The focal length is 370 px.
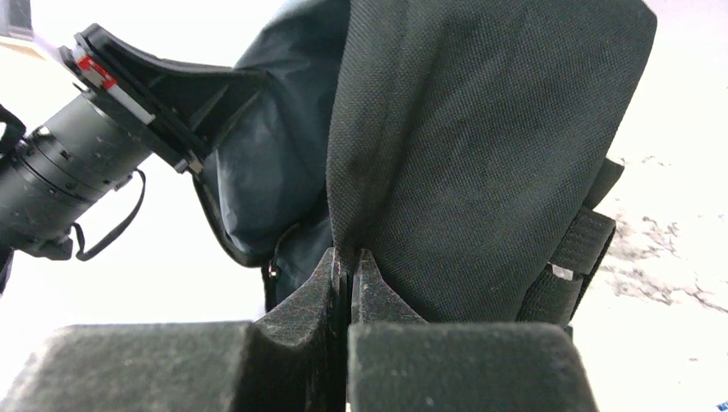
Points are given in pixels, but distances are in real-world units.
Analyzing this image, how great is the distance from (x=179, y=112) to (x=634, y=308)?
17.70 inches

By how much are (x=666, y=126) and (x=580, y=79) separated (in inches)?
15.31

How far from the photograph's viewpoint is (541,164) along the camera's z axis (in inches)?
5.49

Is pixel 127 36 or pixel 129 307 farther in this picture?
pixel 129 307

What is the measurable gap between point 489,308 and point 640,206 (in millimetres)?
362

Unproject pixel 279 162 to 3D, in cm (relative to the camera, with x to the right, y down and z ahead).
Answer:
(-7.2, -3.8, 31.0)

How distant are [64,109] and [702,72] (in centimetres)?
60.4

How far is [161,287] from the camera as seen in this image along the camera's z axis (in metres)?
0.715

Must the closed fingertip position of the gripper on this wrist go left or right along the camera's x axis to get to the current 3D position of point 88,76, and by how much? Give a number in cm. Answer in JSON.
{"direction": "left", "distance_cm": 15.3}

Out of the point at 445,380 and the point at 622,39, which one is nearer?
the point at 445,380

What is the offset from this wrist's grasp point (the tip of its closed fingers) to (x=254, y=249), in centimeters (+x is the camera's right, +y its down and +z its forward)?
(-9.2, 1.7, 17.5)

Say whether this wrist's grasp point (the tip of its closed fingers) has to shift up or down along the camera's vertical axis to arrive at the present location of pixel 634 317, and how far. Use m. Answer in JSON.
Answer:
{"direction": "down", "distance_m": 0.089}

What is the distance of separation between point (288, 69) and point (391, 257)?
21.8 cm

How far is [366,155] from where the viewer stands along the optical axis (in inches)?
4.96

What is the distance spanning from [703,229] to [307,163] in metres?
0.383

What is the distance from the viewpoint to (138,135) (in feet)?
0.781

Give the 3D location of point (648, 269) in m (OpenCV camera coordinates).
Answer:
(0.286, 0.063, 0.373)

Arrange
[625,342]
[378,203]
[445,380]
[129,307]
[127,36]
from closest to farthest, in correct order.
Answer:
[445,380] → [378,203] → [625,342] → [127,36] → [129,307]

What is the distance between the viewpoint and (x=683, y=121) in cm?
40.7

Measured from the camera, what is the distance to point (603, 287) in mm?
394

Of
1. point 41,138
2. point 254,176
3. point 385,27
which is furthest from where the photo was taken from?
point 254,176

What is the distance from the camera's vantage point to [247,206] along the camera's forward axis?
1.011ft

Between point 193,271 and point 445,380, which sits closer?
point 445,380

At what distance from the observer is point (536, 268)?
0.145m

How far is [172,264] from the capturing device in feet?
2.352

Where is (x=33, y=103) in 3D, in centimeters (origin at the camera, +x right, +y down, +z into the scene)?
(-49.5, -15.6, 54.9)

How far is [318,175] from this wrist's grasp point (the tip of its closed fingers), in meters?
0.184
